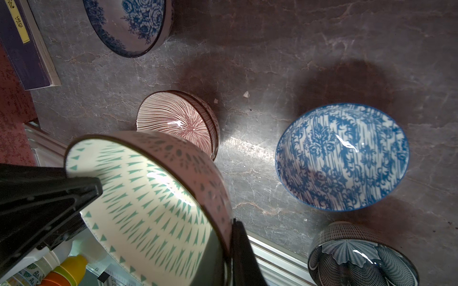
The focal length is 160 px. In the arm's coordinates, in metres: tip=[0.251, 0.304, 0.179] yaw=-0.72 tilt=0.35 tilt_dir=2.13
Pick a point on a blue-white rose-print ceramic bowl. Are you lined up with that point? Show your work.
Blue-white rose-print ceramic bowl: pixel (131, 24)
Spot straight below the gripper: (264, 136)
Offset right in the image ≈ -0.195 m
Offset up in the image ≈ 0.144 m
Image right, in the arm's axes = (cos(yaw), sin(yaw)) = (cos(-0.72), sin(-0.72)) = (0.752, -0.659)
Image up, in the arm's axes = (-sin(yaw), cos(yaw)) = (0.659, 0.752)
Move = offset right * image right + offset up * image up = -0.195 * (0.752, -0.659) + 0.144 * (0.659, 0.752) = (-0.052, 0.237) m
Goal = tip + move = (0.251, 0.304) + (-0.052, 0.237) = (0.199, 0.541) m
Length of the move = sqrt((-0.052)^2 + 0.237^2) = 0.243 m
Lined up (within 0.02 m)? 0.243 >= 0.02, so no
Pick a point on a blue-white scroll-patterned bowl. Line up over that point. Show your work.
Blue-white scroll-patterned bowl: pixel (342, 152)
Spot straight below the gripper: (264, 136)
Offset right in the image ≈ 0.100 m
Offset up in the image ≈ -0.004 m
Image right, in the arm's axes = (cos(yaw), sin(yaw)) = (cos(-0.72), sin(-0.72)) = (0.752, -0.659)
Image up, in the arm's axes = (-sin(yaw), cos(yaw)) = (0.659, 0.752)
Move = offset right * image right + offset up * image up = 0.100 * (0.752, -0.659) + (-0.004) * (0.659, 0.752) = (0.073, -0.069) m
Goal = tip + move = (0.251, 0.304) + (0.073, -0.069) = (0.324, 0.235) m
Length of the move = sqrt(0.073^2 + (-0.069)^2) = 0.100 m
Lined up to begin with (within 0.02 m)? 0.100 >= 0.02, so no
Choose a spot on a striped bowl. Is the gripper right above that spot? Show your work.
Striped bowl: pixel (174, 112)
Spot straight below the gripper: (264, 136)
Offset right in the image ≈ -0.116 m
Offset up in the image ≈ 0.037 m
Image right, in the arm's axes = (cos(yaw), sin(yaw)) = (cos(-0.72), sin(-0.72)) = (0.752, -0.659)
Image up, in the arm's axes = (-sin(yaw), cos(yaw)) = (0.659, 0.752)
Move = offset right * image right + offset up * image up = -0.116 * (0.752, -0.659) + 0.037 * (0.659, 0.752) = (-0.063, 0.104) m
Goal = tip + move = (0.251, 0.304) + (-0.063, 0.104) = (0.188, 0.408) m
Length of the move = sqrt((-0.063)^2 + 0.104^2) = 0.122 m
Lined up (within 0.02 m)? 0.122 >= 0.02, so no
